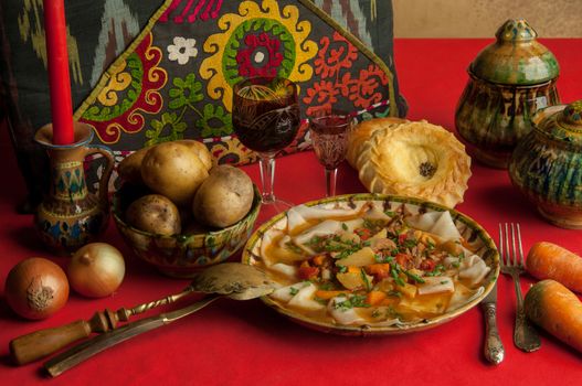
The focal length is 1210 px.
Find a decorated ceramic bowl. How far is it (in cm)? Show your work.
Location: (374, 264)
Edge pixels: (242, 259), (498, 266)
Apparent size = sqrt((498 - 242)^2 + (266 - 259)^2) = 256 px
True size: about 28.0 cm
Depth = focal length * true size / apparent size = 1210 * 28.0 / 256 = 132.3 cm
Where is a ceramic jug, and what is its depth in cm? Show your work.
Location: (506, 93)
Edge pixels: (478, 160), (531, 28)
Apparent size = sqrt((531 - 478)^2 + (160 - 28)^2) = 142 px
True size: about 18.4 cm
Depth = focal length * true size / apparent size = 1210 * 18.4 / 142 = 156.8 cm
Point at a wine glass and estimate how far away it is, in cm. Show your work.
Location: (266, 126)
Edge pixels: (263, 77), (273, 214)
Apparent size = sqrt((273 - 263)^2 + (214 - 77)^2) = 137 px
True size: about 16.3 cm
Depth = focal length * true size / apparent size = 1210 * 16.3 / 137 = 144.0 cm
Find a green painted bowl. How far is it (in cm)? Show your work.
Location: (388, 202)
Edge pixels: (242, 261), (498, 257)
Apparent size = sqrt((498 - 242)^2 + (261 - 257)^2) = 256 px
True size: about 28.8 cm
Depth = focal length * true size / apparent size = 1210 * 28.8 / 256 = 136.1 cm
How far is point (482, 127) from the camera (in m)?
1.583
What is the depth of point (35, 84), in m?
1.432
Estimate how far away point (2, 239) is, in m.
1.435
